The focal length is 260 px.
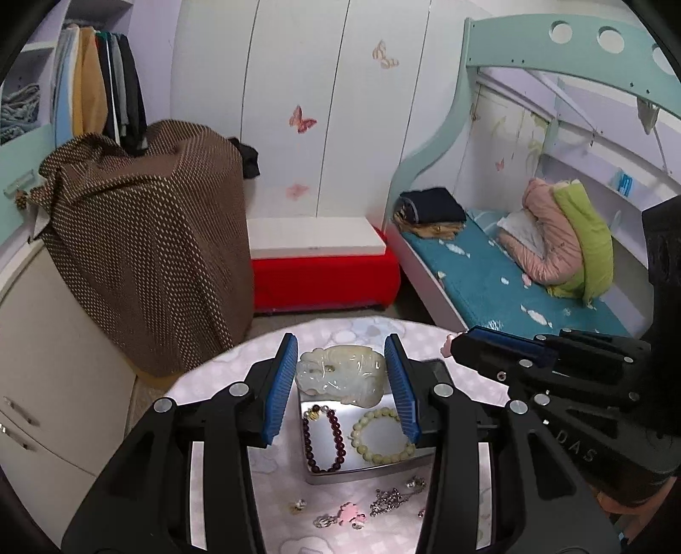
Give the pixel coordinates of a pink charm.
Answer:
(350, 514)

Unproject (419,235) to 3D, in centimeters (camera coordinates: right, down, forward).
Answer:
(36.8, -18.2, 117.9)

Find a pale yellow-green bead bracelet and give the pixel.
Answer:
(380, 434)

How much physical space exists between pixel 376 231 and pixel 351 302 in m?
0.37

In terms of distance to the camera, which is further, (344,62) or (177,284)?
(344,62)

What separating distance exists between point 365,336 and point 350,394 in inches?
9.00

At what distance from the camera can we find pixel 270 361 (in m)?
0.10

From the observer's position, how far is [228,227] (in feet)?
2.38

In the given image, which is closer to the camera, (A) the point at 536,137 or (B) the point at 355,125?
(B) the point at 355,125

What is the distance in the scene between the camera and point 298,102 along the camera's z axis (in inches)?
38.18

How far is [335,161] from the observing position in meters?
1.18

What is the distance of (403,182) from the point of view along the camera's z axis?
1.29 metres

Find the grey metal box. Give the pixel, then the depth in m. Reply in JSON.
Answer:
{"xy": [362, 468], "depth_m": 0.153}

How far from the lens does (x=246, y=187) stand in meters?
1.15

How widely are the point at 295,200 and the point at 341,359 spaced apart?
1.23m

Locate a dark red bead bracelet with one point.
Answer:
(323, 439)

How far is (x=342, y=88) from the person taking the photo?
3.161 feet

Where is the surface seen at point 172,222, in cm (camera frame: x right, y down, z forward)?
(-33.6, -10.3, 43.6)

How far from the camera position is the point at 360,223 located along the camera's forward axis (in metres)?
1.31

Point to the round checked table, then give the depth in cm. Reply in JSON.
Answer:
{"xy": [212, 375], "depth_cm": 26.0}

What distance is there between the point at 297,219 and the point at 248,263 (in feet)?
1.42
